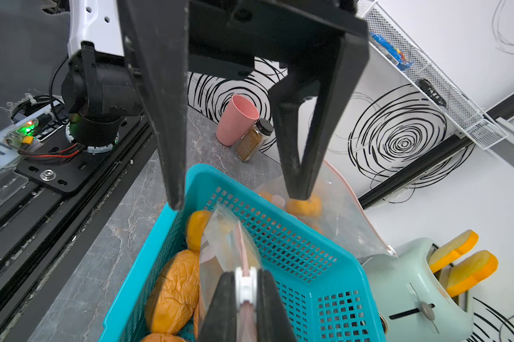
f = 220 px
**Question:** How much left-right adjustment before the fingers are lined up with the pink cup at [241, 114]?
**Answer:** 0.5 inches left to line up with the pink cup at [241, 114].

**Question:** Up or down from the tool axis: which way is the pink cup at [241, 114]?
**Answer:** In gripper coordinates, pointing straight at the pink cup at [241, 114] requires the gripper to move down.

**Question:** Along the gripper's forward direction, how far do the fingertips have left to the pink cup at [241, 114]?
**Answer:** I'd say 16.1 inches.

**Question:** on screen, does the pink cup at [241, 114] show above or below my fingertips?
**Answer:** The pink cup at [241, 114] appears above the fingertips in the photo.

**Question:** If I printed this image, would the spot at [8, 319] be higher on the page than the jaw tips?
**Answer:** No.

